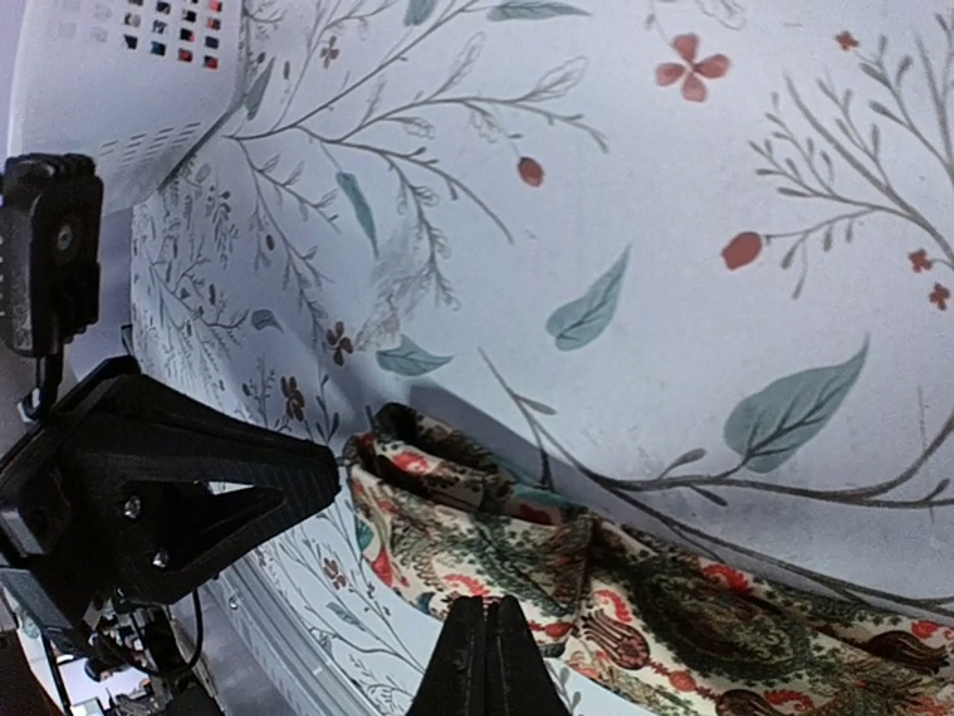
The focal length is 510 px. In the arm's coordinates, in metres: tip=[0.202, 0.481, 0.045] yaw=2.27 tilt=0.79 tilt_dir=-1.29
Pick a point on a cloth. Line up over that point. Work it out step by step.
Cloth: pixel (683, 633)
Going straight down, the gripper lands at: (522, 591)
Offset right in the image: about 0.034 m
Offset up in the image: about -0.005 m
Image right, in the arm's axes = (cos(yaw), sin(yaw)) = (cos(2.27), sin(2.27)) = (-0.644, 0.765)
Image up, in the arm's axes = (-sin(yaw), cos(yaw)) = (-0.765, -0.644)
Move = offset right * image right + offset up * image up = 0.034 * (-0.644, 0.765) + (-0.005) * (-0.765, -0.644) = (-0.018, 0.029) m
Target = tip + move = (0.202, 0.481) + (-0.018, 0.029) = (0.184, 0.510) m
Length of the move = sqrt((-0.018)^2 + 0.029^2) = 0.034 m
Lined up already (within 0.02 m)? 0.034 >= 0.02, so no
